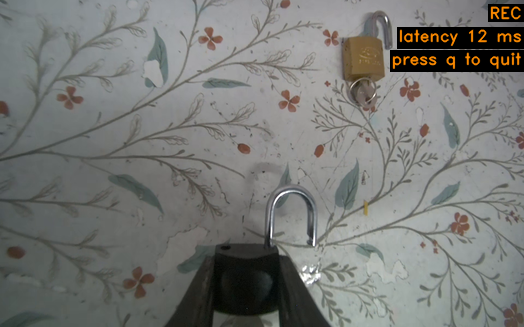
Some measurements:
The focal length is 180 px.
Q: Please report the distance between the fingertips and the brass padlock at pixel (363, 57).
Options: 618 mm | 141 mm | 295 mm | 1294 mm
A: 141 mm
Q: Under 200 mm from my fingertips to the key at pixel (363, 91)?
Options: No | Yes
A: Yes
